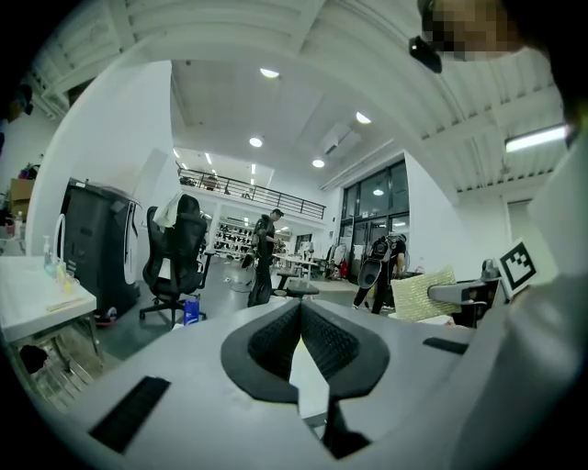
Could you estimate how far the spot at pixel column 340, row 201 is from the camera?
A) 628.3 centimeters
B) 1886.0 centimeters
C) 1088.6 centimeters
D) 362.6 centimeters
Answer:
A
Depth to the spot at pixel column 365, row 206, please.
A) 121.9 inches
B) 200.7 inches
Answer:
B
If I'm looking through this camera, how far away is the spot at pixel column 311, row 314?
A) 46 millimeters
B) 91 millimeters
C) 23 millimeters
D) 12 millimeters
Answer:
B
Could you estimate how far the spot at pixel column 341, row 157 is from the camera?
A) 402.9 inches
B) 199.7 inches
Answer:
B
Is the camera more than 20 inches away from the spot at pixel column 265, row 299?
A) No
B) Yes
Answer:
B
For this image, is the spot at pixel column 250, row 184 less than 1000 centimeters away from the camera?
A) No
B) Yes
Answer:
B
